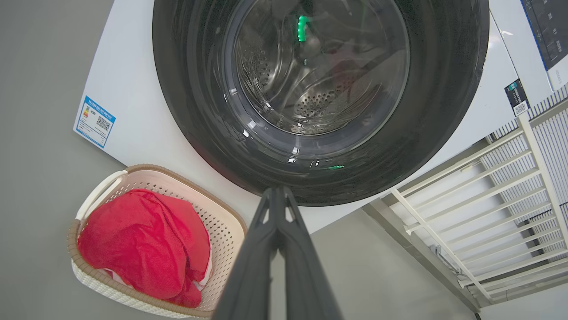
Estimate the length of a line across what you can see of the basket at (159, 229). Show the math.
Physical span: about 22.7 cm
Endpoints: (126, 305), (182, 177)
Span in the image = sqrt((182 - 126)^2 + (305 - 177)^2) = 140 px
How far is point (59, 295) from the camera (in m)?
0.31
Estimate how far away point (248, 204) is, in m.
0.52
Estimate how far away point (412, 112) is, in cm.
32.9
